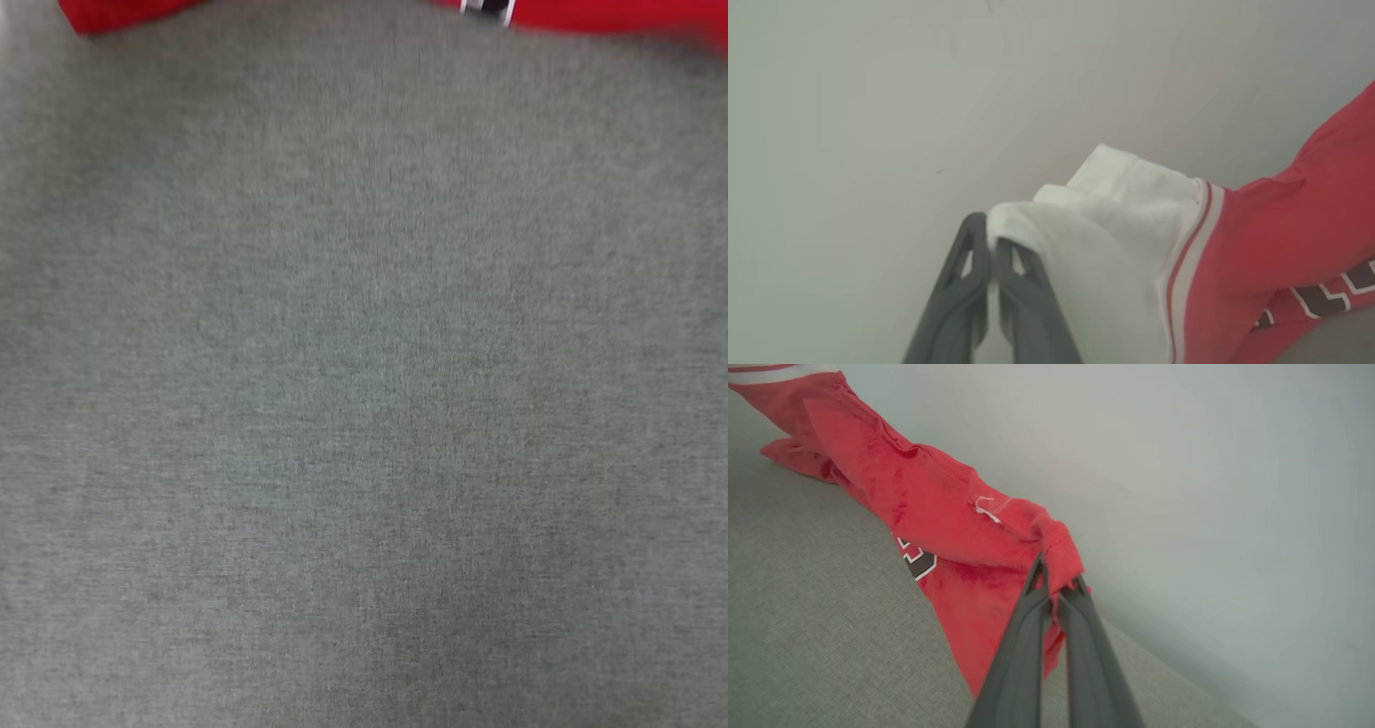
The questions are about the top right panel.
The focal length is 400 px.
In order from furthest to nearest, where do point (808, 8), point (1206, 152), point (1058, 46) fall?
point (1206, 152), point (1058, 46), point (808, 8)

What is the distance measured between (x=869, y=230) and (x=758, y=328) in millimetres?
141

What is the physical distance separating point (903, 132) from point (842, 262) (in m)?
0.13

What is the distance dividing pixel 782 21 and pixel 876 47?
0.209 ft

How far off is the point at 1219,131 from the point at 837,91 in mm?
349

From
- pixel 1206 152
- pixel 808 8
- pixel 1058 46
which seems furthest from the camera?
pixel 1206 152

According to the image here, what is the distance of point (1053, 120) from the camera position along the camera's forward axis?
1.154ft

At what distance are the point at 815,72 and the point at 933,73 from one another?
8.5cm

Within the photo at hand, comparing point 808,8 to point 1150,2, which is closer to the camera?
point 808,8

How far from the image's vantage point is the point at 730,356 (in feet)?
1.07

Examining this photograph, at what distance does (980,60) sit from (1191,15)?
0.619ft

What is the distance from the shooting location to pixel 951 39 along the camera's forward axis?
0.30 m

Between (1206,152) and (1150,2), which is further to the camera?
(1206,152)

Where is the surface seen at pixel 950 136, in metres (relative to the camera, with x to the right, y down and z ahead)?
(-0.084, -0.038, 0.326)

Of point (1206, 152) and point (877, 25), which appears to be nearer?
point (877, 25)

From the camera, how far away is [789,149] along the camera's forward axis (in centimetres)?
28.6

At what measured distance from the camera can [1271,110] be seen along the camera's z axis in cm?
42.4

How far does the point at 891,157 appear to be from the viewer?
31.5 cm

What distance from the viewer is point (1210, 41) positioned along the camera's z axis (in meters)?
0.37

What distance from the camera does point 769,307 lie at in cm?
32.4

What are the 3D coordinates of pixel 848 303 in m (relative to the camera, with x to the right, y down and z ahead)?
(-0.187, 0.113, 0.348)

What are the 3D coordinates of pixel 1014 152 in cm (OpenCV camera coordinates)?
(-3.3, -2.6, 34.9)

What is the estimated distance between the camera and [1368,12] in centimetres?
42.4
